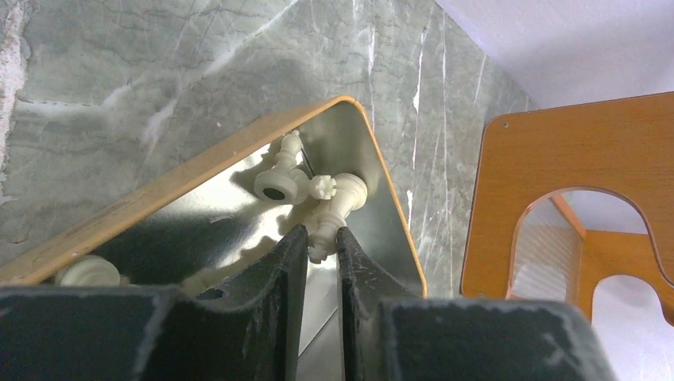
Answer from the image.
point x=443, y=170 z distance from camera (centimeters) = 29.3
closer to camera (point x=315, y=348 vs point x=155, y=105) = point x=155, y=105
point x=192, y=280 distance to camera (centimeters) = 13.7
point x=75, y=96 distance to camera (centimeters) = 11.2
